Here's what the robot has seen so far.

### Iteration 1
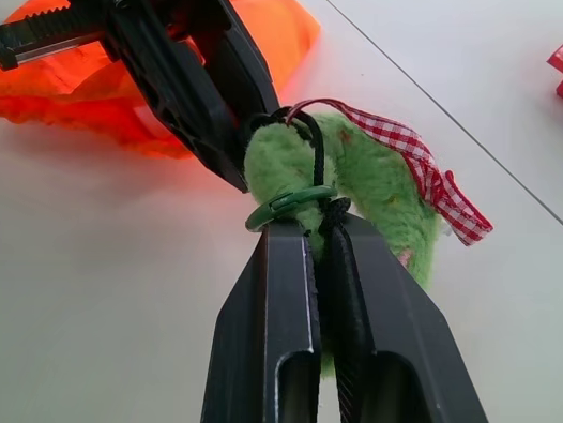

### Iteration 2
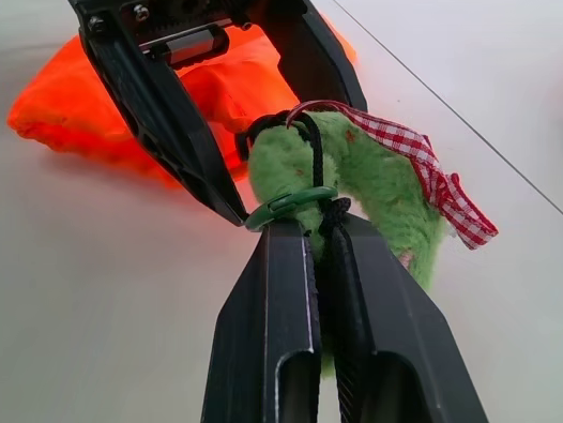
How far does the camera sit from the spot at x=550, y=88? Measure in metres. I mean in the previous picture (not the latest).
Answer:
I'd say 0.334 metres.
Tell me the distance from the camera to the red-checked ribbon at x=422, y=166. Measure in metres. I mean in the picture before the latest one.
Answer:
It's 0.111 metres away.
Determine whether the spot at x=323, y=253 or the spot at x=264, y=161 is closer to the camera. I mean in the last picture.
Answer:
the spot at x=323, y=253
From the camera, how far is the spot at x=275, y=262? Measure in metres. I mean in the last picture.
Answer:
That's 0.070 metres.
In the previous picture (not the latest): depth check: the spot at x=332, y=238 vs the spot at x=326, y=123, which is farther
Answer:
Farther: the spot at x=326, y=123
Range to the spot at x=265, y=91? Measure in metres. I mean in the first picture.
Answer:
The spot at x=265, y=91 sits about 0.144 metres away.
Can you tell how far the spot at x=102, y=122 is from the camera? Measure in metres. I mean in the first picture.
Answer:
It's 0.190 metres away.
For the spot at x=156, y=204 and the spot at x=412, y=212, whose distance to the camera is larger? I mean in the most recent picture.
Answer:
My answer is the spot at x=156, y=204.
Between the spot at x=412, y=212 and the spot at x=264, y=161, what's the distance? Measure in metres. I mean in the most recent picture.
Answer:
Just about 0.042 metres.
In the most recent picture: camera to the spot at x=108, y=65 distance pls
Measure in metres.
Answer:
Depth: 0.122 metres.
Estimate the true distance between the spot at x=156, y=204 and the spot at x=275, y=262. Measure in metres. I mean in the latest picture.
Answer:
approx 0.142 metres
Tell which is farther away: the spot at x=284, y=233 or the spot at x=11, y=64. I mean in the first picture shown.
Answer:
The spot at x=11, y=64 is the farther one.
